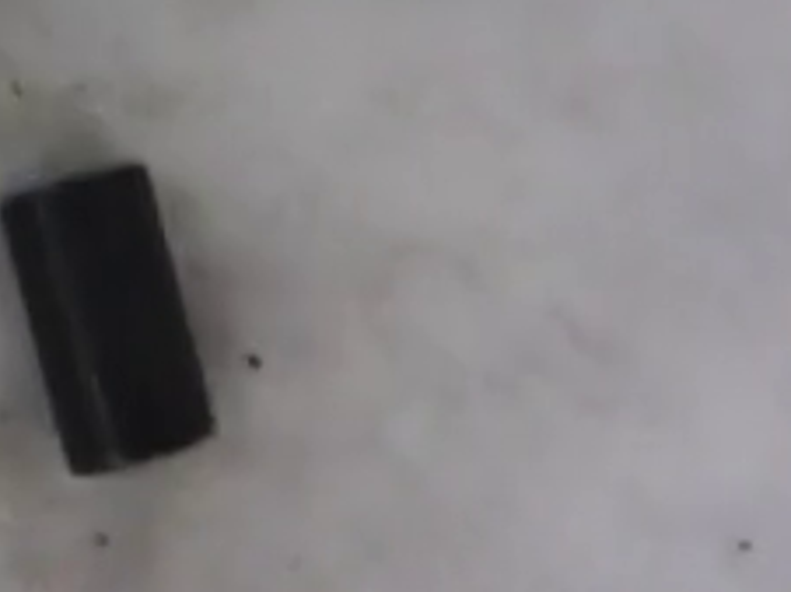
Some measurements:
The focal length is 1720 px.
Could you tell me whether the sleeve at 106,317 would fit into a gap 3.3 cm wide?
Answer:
Yes
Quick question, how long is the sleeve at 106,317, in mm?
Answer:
Approx. 33 mm
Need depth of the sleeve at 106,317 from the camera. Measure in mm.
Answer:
Approx. 197 mm
